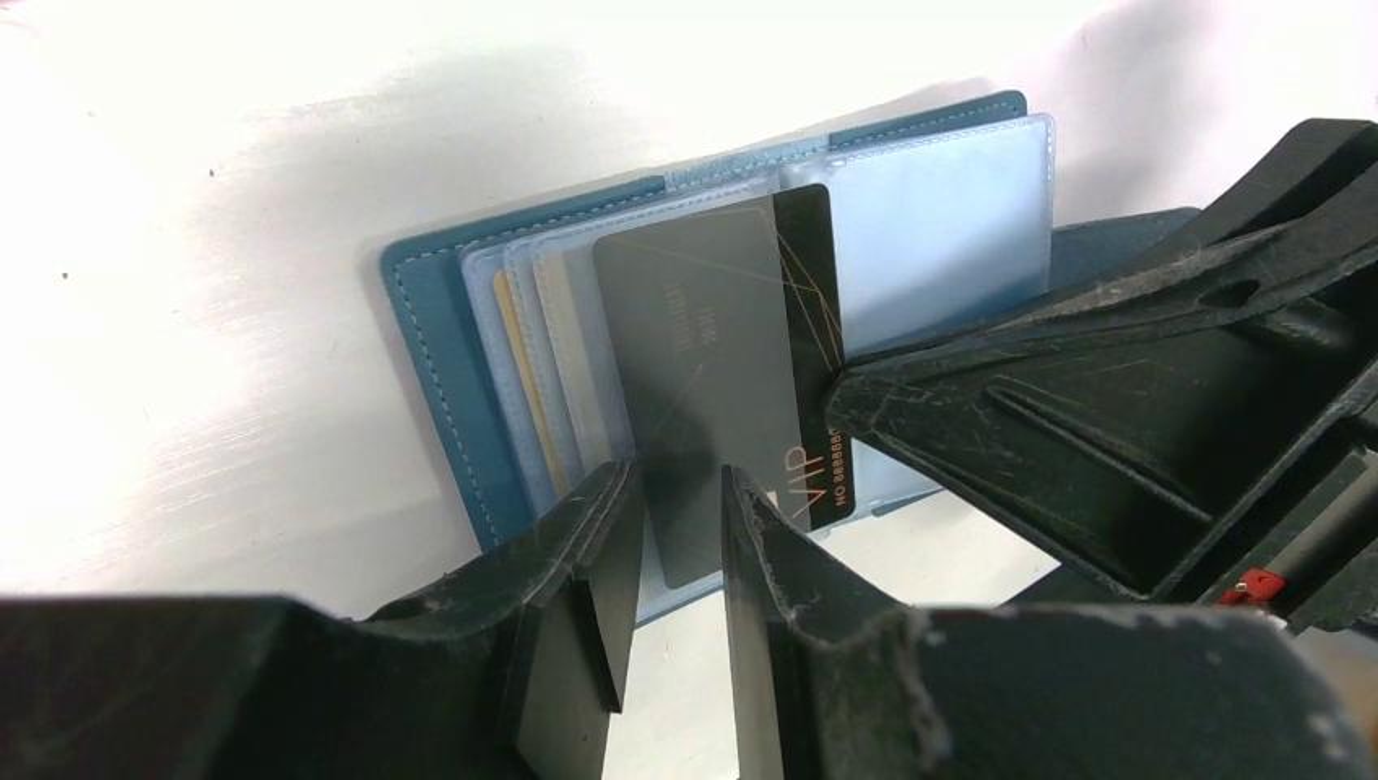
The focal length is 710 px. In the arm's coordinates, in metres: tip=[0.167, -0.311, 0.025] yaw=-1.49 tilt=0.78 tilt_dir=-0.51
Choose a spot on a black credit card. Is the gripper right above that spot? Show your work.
Black credit card: pixel (715, 277)
Where the gripper would land: (660, 464)
Gap right in the picture ≈ 0.012 m
Gap up in the picture ≈ 0.040 m
Picture right, in the arm's axes = (cos(yaw), sin(yaw)) = (cos(-1.49), sin(-1.49)) = (0.081, -0.997)
Picture up, in the arm's axes = (-sin(yaw), cos(yaw)) = (0.997, 0.081)
Move = gap right * picture right + gap up * picture up = 0.012 * (0.081, -0.997) + 0.040 * (0.997, 0.081) = (0.041, -0.009) m
Goal = tip + move = (0.167, -0.311) + (0.041, -0.009) = (0.208, -0.320) m
Length of the move = sqrt(0.041^2 + (-0.009)^2) = 0.042 m
Lined up (within 0.02 m)? 0.042 >= 0.02, so no
